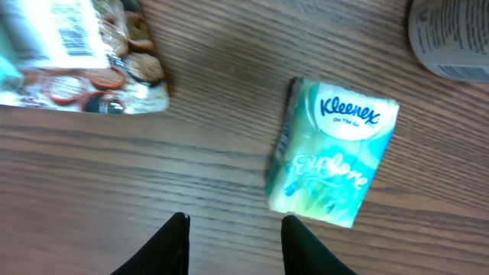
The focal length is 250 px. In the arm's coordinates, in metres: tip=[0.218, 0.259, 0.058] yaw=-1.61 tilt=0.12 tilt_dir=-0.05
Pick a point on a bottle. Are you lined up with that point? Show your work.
Bottle: at (448, 27)
Spot straight below the gripper: (242, 158)
Error right in the picture ≈ 0.086 m
Error up in the picture ≈ 0.074 m
Picture right, in the arm's axes = (cos(yaw), sin(yaw)) = (cos(-1.61), sin(-1.61)) = (-0.039, -0.999)
Picture up, in the arm's axes = (-sin(yaw), cos(yaw)) = (0.999, -0.039)
Move = error right × picture right + error up × picture up = 0.086 × (-0.039, -0.999) + 0.074 × (0.999, -0.039) = (0.071, -0.089) m
New position = tip + move = (0.218, 0.259) + (0.071, -0.089) = (0.289, 0.170) m
Length of the move = √(0.071² + (-0.089)²) = 0.114 m
Lined up (within 0.02 m)? 0.114 ≥ 0.02, so no
